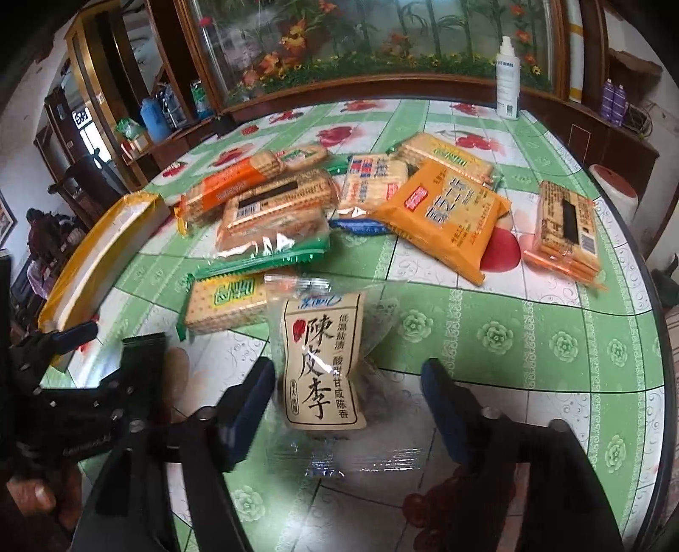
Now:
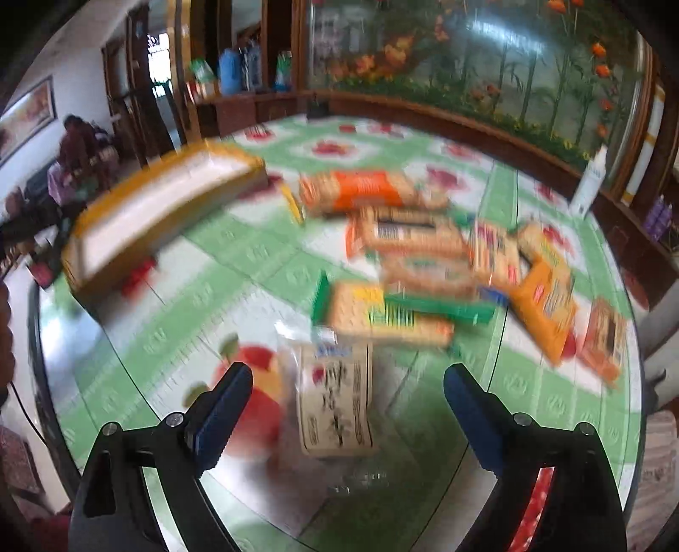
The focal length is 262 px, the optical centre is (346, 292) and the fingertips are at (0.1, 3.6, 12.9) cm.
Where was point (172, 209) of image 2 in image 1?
[94, 268]
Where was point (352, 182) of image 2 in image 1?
[215, 180]
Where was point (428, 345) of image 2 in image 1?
[273, 307]
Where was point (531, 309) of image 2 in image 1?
[405, 218]
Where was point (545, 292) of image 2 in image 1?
[432, 194]
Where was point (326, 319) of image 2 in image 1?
[185, 313]
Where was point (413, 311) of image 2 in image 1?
[250, 276]
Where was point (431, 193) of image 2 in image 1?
[306, 155]
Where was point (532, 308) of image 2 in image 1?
[406, 217]
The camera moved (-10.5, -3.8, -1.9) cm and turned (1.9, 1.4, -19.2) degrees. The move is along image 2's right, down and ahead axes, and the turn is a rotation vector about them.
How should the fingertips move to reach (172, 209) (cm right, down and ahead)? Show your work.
Match in image 1: (94, 268)
Lens distortion: too large to triangulate
Depth ≈ 22.5 cm
Right of the camera ≈ -18.6 cm
Down from the camera ≈ -8.9 cm
Offset = (right, down, depth) - fingertips = (-18.6, -8.9, 22.5) - (0.1, 3.6, 12.9) = (-18.7, -12.5, 9.6) cm
Between the fingers? no
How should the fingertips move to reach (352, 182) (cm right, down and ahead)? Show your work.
Match in image 1: (215, 180)
Lens distortion: too large to triangulate
Depth ≈ 25.5 cm
Right of the camera ≈ 0.6 cm
Down from the camera ≈ -11.4 cm
Offset = (right, down, depth) - fingertips = (0.6, -11.4, 25.5) - (0.1, 3.6, 12.9) = (0.5, -15.0, 12.6) cm
Between the fingers? no
